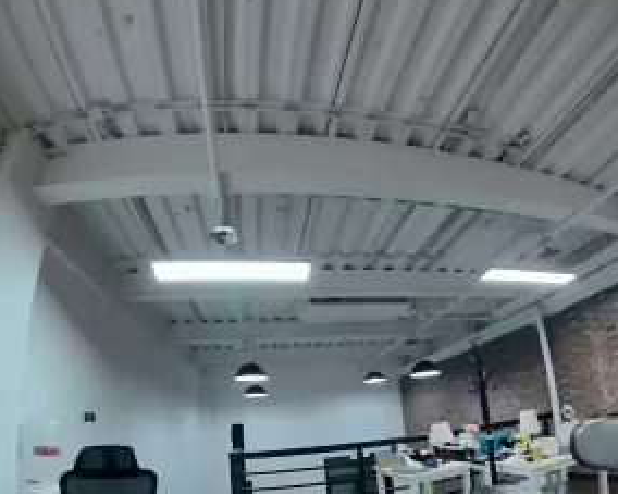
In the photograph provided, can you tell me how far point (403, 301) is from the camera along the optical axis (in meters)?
4.300

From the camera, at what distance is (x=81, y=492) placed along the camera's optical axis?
113.9cm

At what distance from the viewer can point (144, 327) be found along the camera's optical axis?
4027mm

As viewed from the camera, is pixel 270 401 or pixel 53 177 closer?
pixel 53 177

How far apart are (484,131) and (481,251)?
70.35 inches

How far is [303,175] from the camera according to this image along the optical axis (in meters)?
1.989

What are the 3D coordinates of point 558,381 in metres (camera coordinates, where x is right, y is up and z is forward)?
(3.453, -1.683, 3.572)

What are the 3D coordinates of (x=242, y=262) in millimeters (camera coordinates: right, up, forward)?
(-479, -103, 2375)

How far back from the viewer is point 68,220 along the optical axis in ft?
8.006

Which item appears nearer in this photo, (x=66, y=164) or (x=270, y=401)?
(x=66, y=164)

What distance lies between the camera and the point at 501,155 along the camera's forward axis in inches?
91.03

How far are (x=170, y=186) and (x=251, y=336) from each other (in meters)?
3.335

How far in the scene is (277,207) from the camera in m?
2.800

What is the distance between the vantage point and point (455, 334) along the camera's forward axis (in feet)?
15.470

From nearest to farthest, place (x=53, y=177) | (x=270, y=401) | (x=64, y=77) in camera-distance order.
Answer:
(x=64, y=77)
(x=53, y=177)
(x=270, y=401)

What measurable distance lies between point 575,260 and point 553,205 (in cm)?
170.7

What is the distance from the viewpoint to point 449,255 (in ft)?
11.738

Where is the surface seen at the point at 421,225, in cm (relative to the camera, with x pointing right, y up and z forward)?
(105.4, 22.9, 307.3)

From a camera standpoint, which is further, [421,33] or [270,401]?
[270,401]

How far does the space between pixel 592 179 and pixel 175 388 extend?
18.986 feet

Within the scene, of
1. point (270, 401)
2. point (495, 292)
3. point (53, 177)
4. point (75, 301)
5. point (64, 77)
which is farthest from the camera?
point (270, 401)

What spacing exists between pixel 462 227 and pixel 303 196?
5.210 ft

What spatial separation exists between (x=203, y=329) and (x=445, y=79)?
14.678 ft
